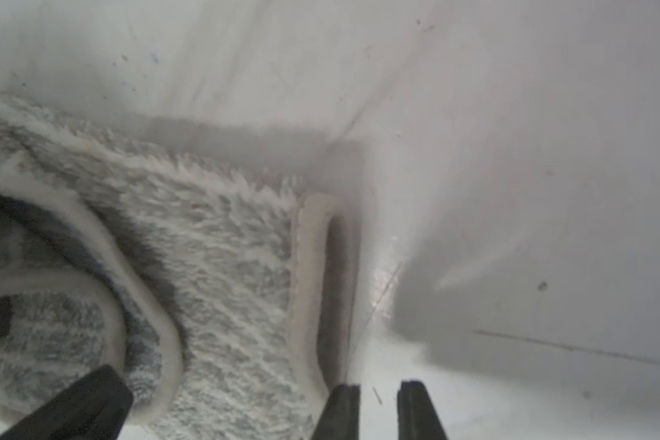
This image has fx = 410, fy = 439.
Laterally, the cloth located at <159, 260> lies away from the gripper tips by 6.2 centimeters left.
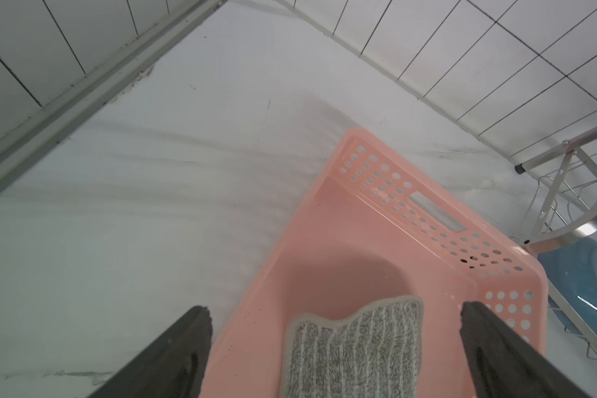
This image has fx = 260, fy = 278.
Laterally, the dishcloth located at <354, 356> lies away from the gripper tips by 2.8 centimeters right.
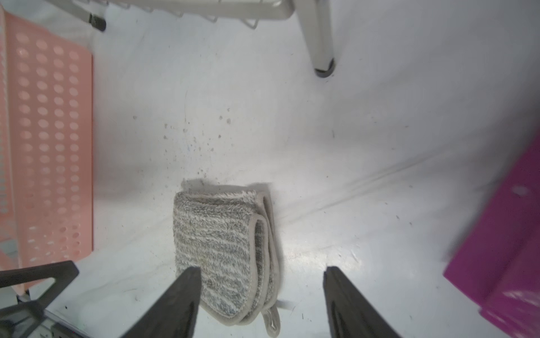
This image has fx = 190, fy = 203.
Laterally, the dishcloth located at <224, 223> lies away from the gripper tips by 4.0 centimeters left.
